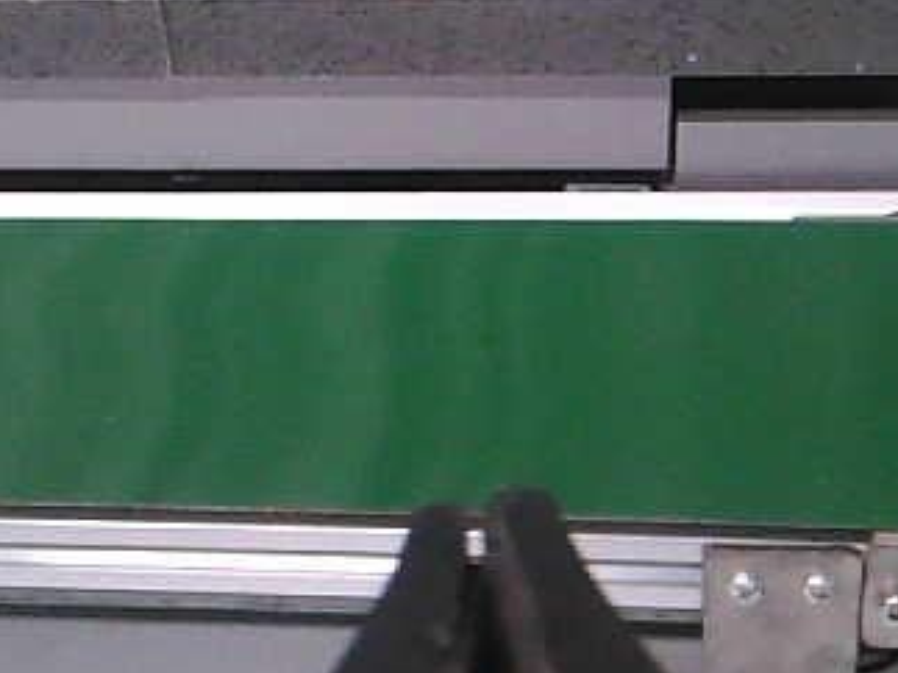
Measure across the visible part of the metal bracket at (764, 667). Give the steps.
Physical span ≈ 3.2 cm
Edges: (707, 667), (854, 667)
Apparent span = 854 − 707 = 147 px
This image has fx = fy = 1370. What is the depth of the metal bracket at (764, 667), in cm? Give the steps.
Distance = focal length × physical span ÷ apparent span = 1370 × 3.2 ÷ 147 = 29.8 cm
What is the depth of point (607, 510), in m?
0.307
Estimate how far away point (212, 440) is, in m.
0.338
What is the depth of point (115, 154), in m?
0.648
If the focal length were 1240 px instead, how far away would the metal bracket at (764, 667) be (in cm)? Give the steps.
Distance = focal length × physical span ÷ apparent span = 1240 × 3.2 ÷ 147 = 27.0 cm
